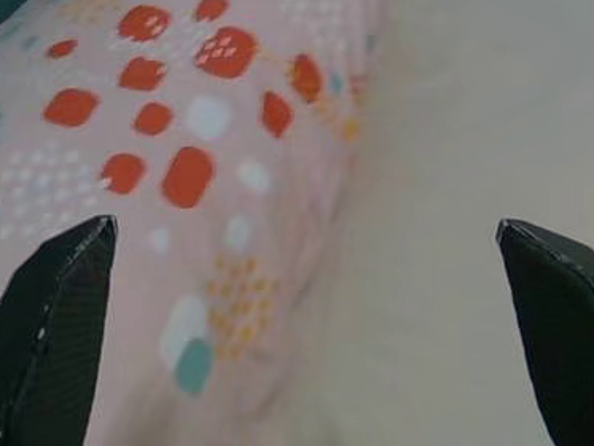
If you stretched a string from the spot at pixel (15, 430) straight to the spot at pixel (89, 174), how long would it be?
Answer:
270 mm.
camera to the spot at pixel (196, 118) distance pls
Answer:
360 mm.
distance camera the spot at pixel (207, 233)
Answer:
334 mm.
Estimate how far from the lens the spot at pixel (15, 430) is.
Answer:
70 mm.
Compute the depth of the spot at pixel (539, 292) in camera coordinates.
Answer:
103 mm.
